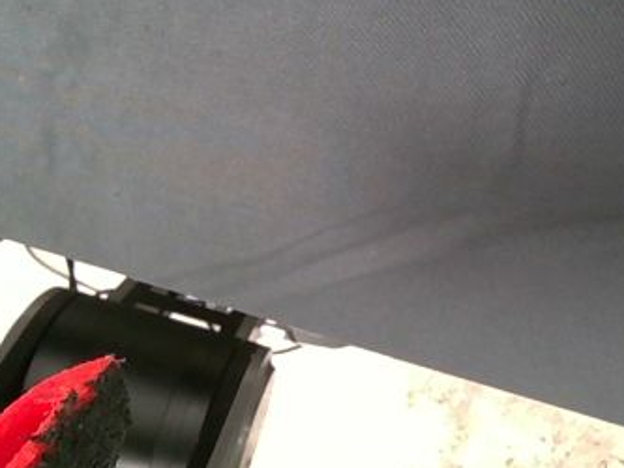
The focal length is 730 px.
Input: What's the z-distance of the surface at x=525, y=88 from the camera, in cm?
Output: 15.9 cm
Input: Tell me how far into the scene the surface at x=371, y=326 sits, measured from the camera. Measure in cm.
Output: 21.4 cm
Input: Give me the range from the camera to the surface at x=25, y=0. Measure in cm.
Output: 17.8 cm
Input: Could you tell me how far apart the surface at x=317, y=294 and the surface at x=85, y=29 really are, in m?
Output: 0.092 m
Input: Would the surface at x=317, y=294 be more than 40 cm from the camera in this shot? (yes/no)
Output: no
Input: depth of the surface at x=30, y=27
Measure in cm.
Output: 18.2 cm
